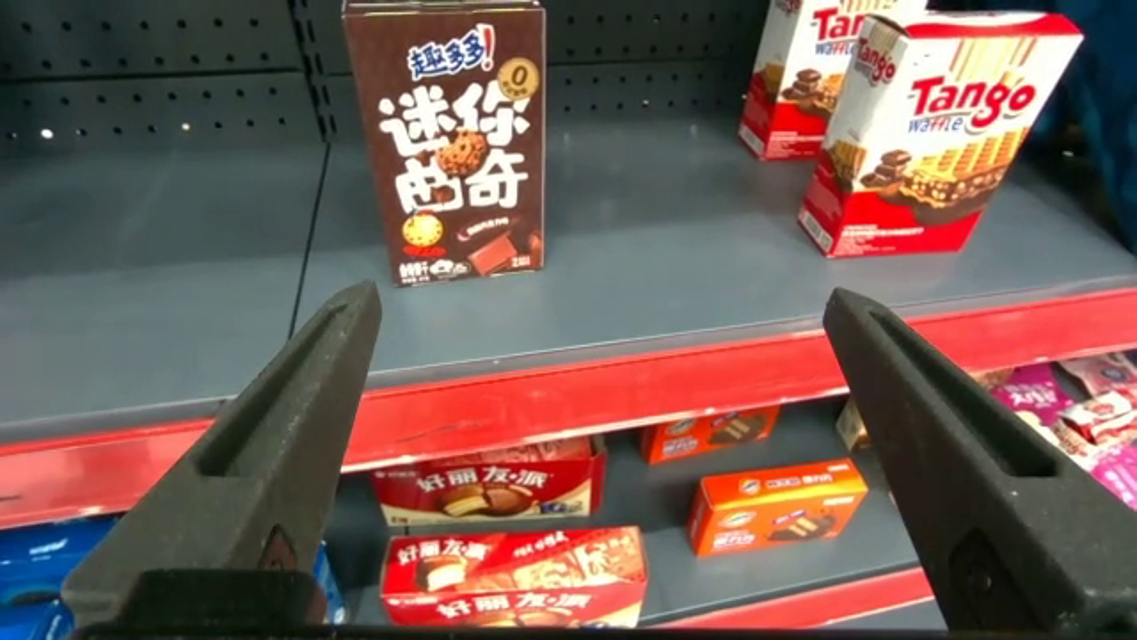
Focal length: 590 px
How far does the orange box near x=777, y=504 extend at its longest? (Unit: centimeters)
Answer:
15.6 centimetres
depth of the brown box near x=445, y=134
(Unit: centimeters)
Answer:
25.8 centimetres
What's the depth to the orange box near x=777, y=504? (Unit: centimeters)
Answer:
51.2 centimetres
